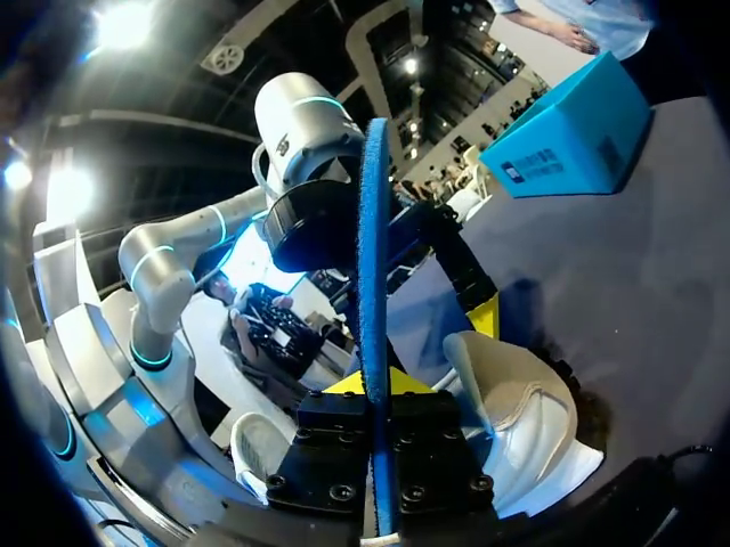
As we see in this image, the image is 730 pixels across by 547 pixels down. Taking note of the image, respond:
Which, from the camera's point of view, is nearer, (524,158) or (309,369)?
(524,158)

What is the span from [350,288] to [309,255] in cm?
6.7

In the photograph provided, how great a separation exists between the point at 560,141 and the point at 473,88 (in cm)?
804.5

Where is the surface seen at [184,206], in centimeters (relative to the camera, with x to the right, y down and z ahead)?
(-412.8, -154.0, 360.1)

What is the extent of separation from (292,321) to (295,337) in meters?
0.11

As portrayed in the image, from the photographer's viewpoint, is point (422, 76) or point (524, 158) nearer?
point (524, 158)

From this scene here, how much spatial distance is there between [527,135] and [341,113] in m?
0.29

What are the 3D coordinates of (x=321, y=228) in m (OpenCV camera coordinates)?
(-0.034, -0.029, 0.131)

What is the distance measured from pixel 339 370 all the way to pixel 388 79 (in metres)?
7.37

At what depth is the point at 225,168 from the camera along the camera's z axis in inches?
169.33

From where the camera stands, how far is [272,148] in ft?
0.64

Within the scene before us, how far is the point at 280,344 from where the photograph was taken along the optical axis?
1448 mm

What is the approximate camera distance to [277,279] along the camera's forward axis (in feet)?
5.91

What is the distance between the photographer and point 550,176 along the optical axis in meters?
0.31

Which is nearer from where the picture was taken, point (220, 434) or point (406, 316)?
point (406, 316)

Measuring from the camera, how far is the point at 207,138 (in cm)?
328.4

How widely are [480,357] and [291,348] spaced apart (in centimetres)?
155.5

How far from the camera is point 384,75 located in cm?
494.6

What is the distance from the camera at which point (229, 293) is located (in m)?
1.42

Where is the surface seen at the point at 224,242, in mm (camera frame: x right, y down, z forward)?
(-386, -94, 495)

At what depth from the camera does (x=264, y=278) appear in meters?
1.79

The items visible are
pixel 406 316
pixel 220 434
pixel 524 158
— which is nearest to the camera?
pixel 524 158

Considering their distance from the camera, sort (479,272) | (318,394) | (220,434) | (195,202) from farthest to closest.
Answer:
(195,202) → (220,434) → (479,272) → (318,394)
